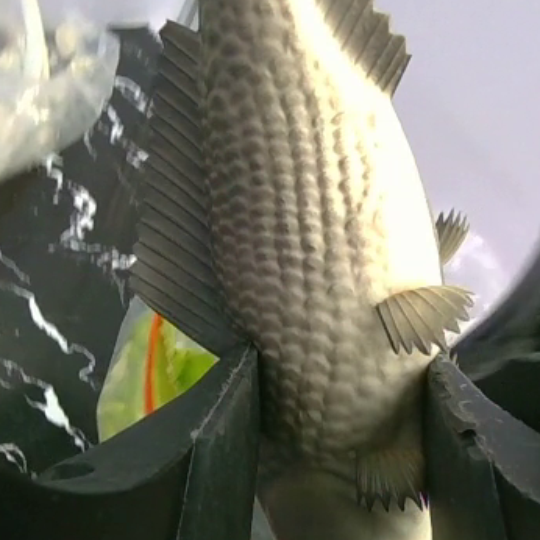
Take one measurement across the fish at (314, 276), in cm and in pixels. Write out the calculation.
Physical size ≈ 7.8 cm
Endpoints: (136, 256), (469, 294)
Size in pixels = √((469 - 136)² + (294 - 256)²) = 335 px
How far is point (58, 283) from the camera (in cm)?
45.5
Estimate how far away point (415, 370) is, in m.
0.133
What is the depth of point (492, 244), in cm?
68.5
